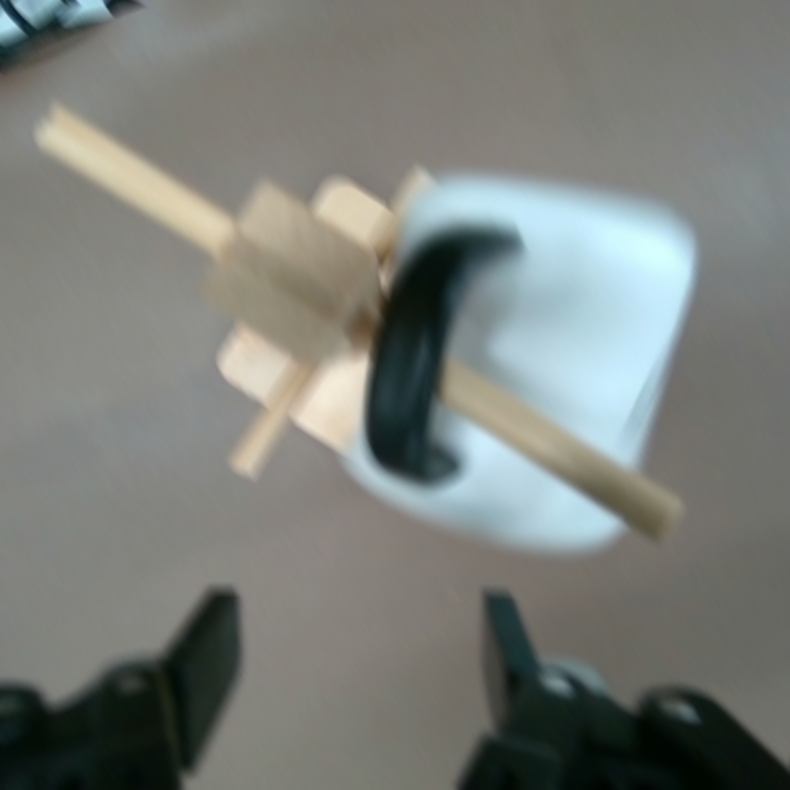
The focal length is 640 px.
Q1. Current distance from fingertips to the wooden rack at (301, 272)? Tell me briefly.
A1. The wooden rack at (301, 272) sits 9.8 centimeters from the gripper's fingertips.

